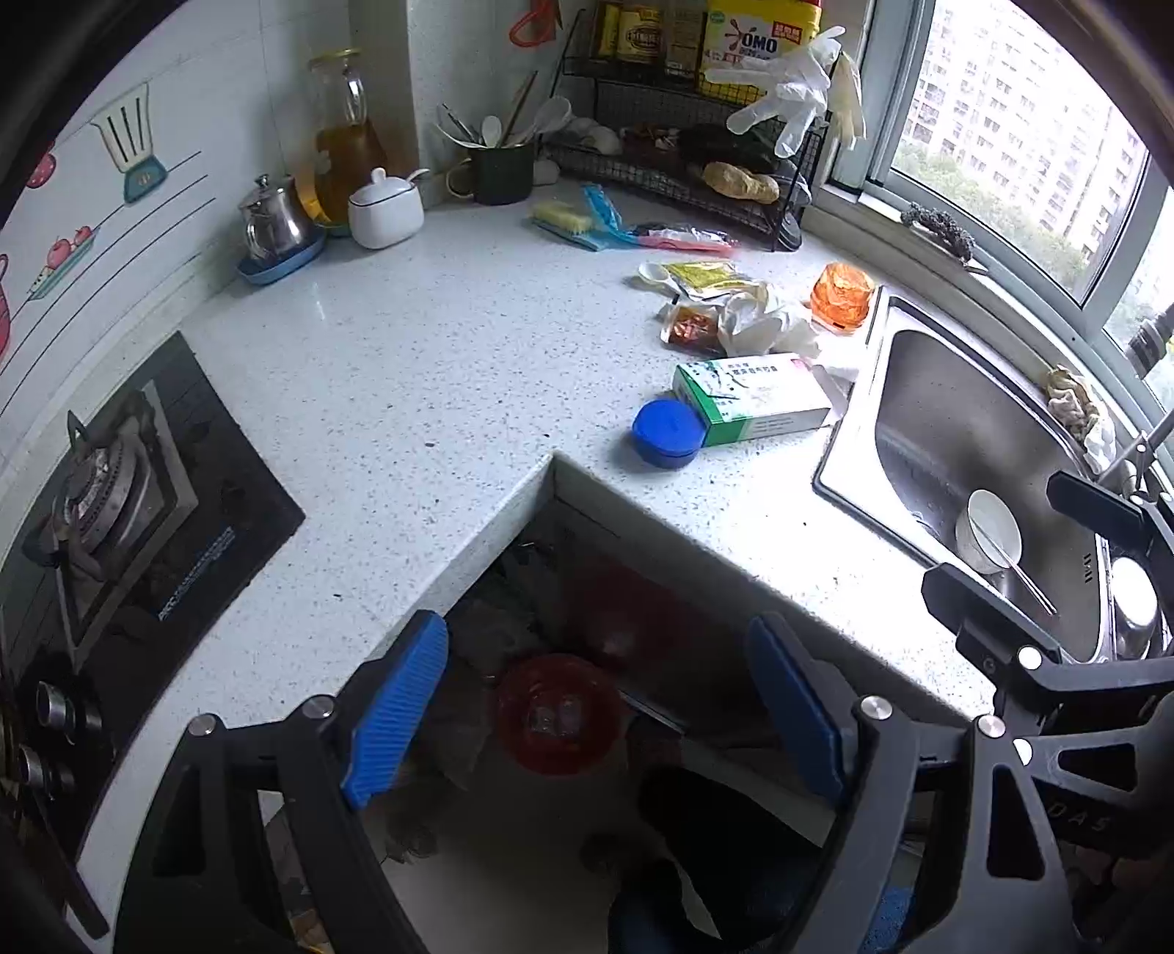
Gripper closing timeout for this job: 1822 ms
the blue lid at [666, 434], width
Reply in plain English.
My estimate is 1.8 inches.
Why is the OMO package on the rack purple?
The OMO package isn't purple; it is mostly yellow.
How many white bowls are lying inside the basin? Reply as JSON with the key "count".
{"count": 1}
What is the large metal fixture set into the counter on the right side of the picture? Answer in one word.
Sink
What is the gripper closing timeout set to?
1822 ms
